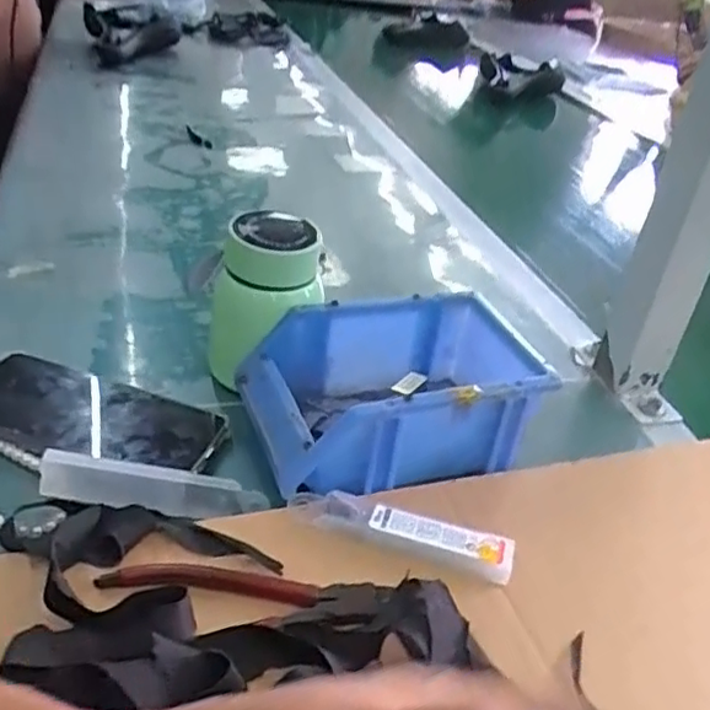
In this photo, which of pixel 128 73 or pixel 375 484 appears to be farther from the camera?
pixel 128 73

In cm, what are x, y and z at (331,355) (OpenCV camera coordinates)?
(-1.7, 0.0, 52.4)

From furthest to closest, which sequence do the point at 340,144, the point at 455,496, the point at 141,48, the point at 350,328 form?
1. the point at 141,48
2. the point at 340,144
3. the point at 350,328
4. the point at 455,496

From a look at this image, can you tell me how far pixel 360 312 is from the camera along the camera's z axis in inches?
20.26

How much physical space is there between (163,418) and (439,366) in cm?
21.1

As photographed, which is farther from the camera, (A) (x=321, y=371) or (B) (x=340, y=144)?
(B) (x=340, y=144)

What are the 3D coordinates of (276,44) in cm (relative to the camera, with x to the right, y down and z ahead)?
(-22.5, -89.3, 213.1)

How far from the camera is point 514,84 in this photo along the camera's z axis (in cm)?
158.8

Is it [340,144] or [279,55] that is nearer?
[340,144]

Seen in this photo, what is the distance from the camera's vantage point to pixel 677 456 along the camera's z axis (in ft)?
1.626

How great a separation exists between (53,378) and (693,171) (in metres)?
0.456

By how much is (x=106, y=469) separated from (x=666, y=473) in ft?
1.153

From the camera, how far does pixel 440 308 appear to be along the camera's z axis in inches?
21.34

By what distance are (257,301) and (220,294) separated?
0.064 m

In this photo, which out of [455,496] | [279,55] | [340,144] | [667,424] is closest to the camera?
[455,496]

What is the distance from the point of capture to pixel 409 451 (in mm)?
441

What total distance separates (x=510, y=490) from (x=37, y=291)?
0.451 meters

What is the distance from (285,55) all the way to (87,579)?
2.103m

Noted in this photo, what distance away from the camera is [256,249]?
48.2 cm

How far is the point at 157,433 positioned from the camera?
1.556ft

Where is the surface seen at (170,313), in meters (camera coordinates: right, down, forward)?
(-0.159, -0.035, 0.635)

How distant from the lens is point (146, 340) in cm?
58.9

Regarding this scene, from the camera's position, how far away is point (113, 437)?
45.8cm
